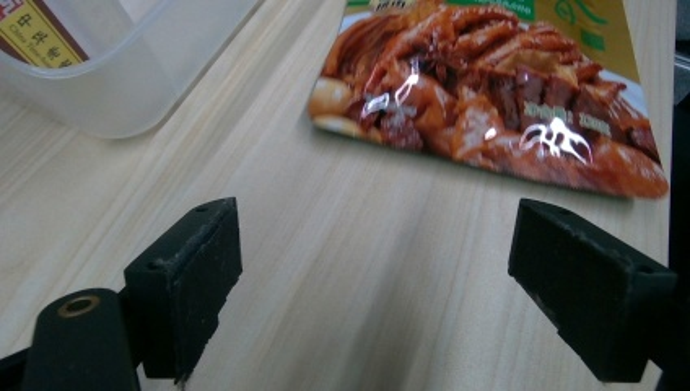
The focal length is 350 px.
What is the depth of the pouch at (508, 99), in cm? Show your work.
Actual size ≈ 16.3 cm
Opposite edges: (310, 99), (643, 99)
Apparent size = 643 − 310 = 333 px
Distance from the camera = focal length × actual size / apparent size = 350 × 16.3 / 333 = 17.1 cm
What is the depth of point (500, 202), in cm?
15.9
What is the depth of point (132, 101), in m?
0.14
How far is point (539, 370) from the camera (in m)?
0.13
